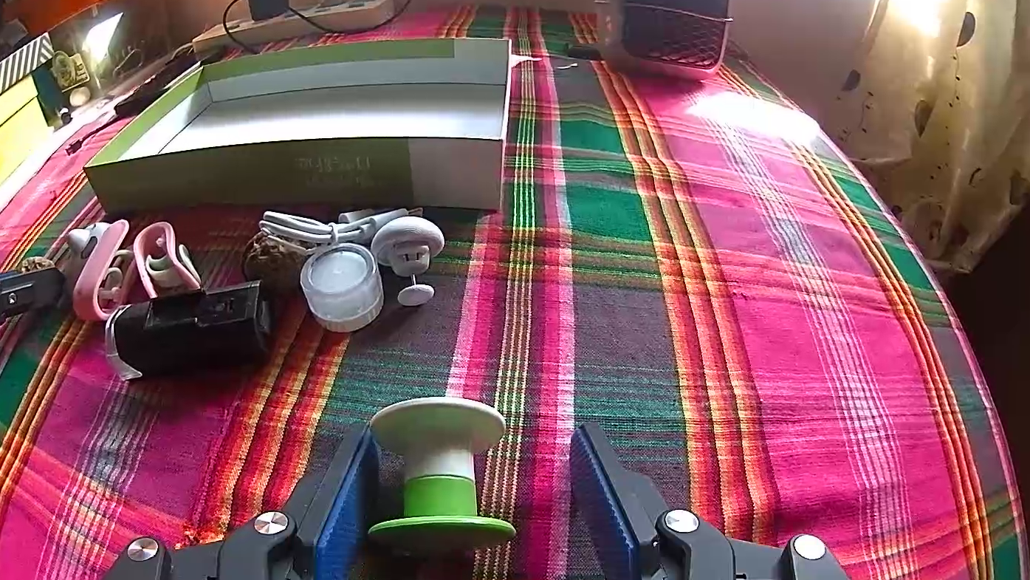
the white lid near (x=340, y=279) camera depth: 14.7cm
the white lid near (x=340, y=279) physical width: 2.6cm
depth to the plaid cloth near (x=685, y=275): 17.0cm
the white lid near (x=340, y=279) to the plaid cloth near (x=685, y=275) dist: 13.3cm
